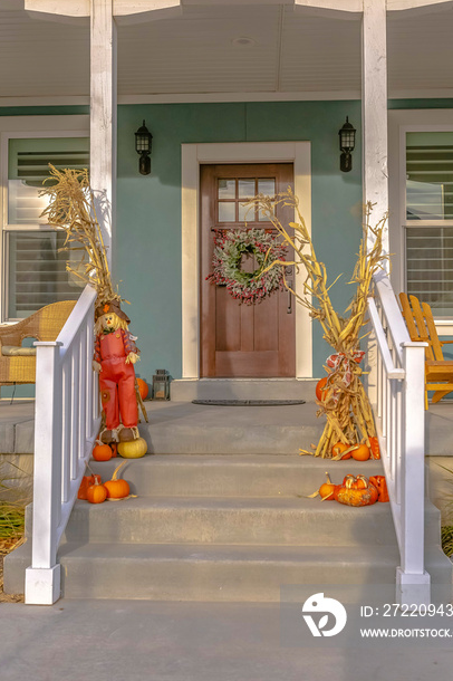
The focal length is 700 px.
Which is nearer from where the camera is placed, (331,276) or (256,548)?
(256,548)

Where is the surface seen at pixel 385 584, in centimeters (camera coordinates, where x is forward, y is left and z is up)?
(304, -69, -105)

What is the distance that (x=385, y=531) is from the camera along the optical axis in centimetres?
333

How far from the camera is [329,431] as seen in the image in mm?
3831

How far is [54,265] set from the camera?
6615 mm

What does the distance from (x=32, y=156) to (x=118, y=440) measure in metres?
3.79

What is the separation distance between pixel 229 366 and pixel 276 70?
261cm

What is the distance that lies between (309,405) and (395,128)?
9.13 ft

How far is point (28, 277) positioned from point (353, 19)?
3800 mm

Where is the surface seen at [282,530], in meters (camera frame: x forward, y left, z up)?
(3.35, -0.27, -0.91)

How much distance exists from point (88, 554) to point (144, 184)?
4000 millimetres

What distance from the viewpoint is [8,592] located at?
319cm

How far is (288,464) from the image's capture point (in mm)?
3678

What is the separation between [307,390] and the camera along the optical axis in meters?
5.96

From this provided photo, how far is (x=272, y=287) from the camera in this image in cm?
636

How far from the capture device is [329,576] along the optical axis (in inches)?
121

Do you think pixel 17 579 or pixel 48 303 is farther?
pixel 48 303

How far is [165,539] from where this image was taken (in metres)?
3.39

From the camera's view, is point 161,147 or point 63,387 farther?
point 161,147

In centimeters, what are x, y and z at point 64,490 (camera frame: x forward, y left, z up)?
(331, 76, -71)

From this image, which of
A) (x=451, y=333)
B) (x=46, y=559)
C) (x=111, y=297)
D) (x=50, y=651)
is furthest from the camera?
(x=451, y=333)

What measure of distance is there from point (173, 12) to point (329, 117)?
7.68 ft

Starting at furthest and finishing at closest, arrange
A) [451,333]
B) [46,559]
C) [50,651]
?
[451,333]
[46,559]
[50,651]
